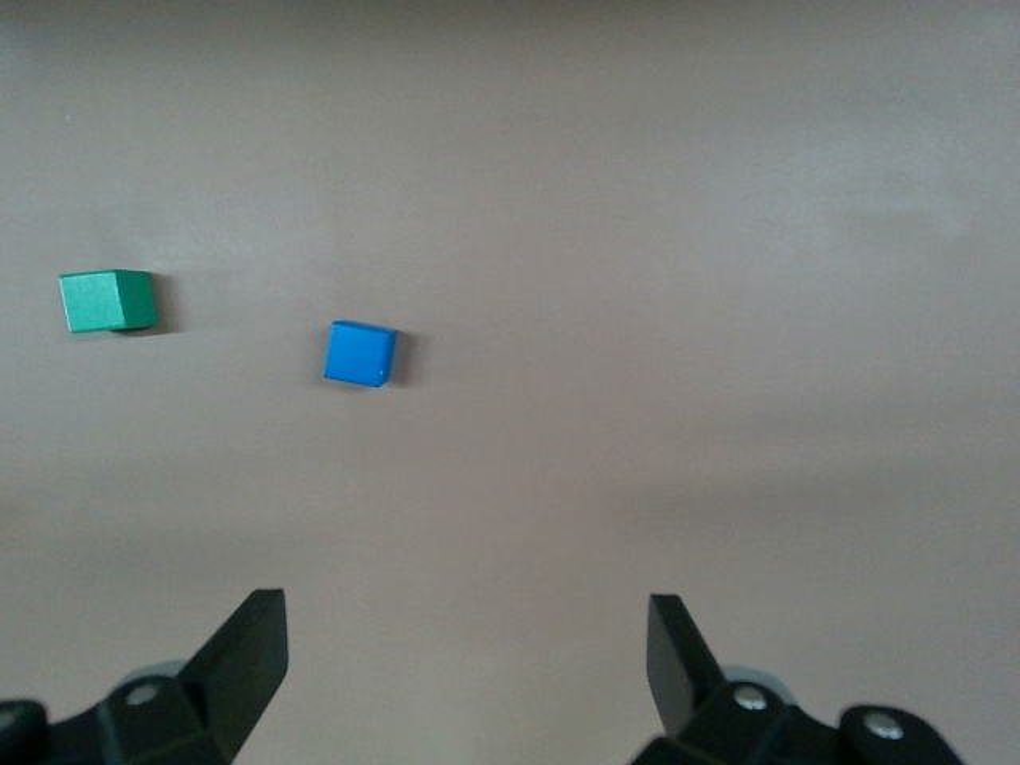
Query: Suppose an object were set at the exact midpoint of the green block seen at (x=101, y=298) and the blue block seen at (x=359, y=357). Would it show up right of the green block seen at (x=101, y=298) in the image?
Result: yes
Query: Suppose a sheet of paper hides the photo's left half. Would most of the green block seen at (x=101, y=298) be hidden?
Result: yes
